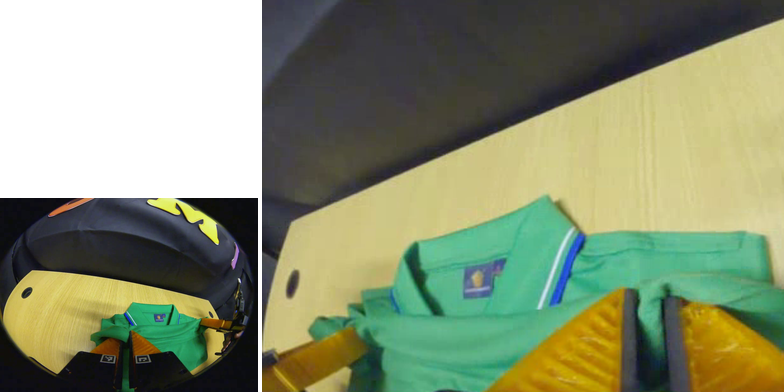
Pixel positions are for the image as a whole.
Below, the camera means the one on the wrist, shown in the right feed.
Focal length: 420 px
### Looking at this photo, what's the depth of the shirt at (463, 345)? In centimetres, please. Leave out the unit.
21.5

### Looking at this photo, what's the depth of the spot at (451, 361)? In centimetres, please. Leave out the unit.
22.1

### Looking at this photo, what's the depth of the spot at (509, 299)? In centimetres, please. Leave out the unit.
23.7

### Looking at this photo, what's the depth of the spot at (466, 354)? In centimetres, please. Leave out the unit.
21.2

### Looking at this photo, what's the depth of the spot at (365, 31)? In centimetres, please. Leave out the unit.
28.0

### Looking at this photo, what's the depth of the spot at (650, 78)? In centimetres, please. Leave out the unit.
26.6

